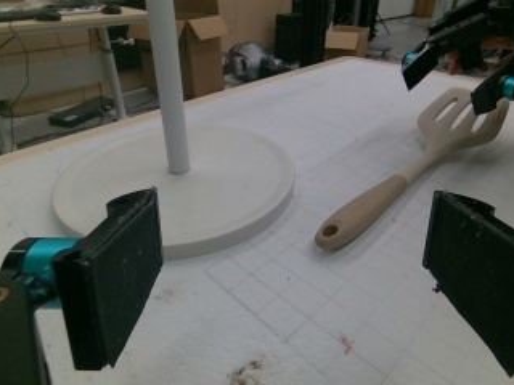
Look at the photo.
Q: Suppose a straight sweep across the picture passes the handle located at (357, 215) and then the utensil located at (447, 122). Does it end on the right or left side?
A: right
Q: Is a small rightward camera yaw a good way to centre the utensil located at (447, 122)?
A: yes
